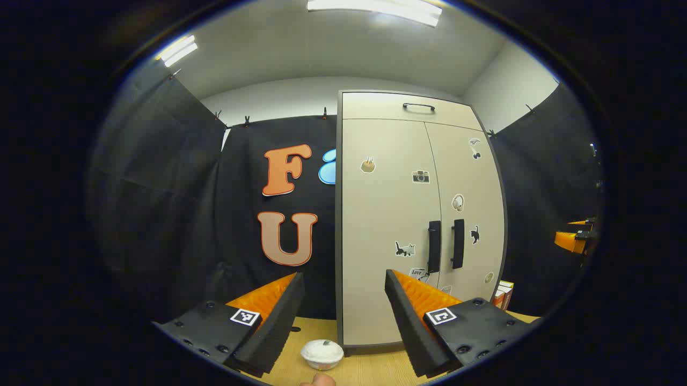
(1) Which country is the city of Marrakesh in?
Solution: Marrakesh is in Morocco.
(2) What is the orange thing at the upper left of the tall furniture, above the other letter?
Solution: It is a cut-out letter F on the black curtain.
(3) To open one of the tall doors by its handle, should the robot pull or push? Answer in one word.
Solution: Pull
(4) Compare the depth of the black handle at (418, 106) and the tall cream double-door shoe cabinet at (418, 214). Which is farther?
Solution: the black handle
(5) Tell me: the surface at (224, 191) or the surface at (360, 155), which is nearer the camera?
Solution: the surface at (360, 155)
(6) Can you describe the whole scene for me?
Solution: A tall cream cabinet with two doors, dark handles and several stickers stands in front of black curtains. Colourful cut-out letters hang on the curtain to its left, and a small white rounded object sits in front of it. The dark and orange gripper jaws reach in from the bottom of the view.
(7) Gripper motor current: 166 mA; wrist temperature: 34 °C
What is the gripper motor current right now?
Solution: It is 166 mA.
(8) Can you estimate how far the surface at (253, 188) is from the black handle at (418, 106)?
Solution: approximately 89.7cm
